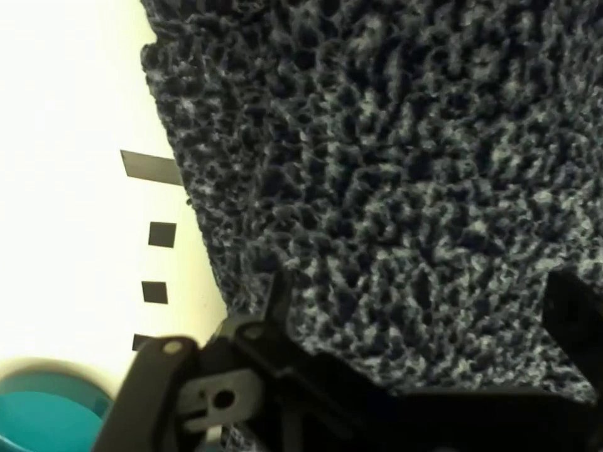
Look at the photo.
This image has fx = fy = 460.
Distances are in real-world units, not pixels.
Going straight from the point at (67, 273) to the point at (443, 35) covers 30.5 centimetres.
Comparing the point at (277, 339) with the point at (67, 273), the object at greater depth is the point at (67, 273).
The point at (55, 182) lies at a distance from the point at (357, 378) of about 29.5 centimetres.
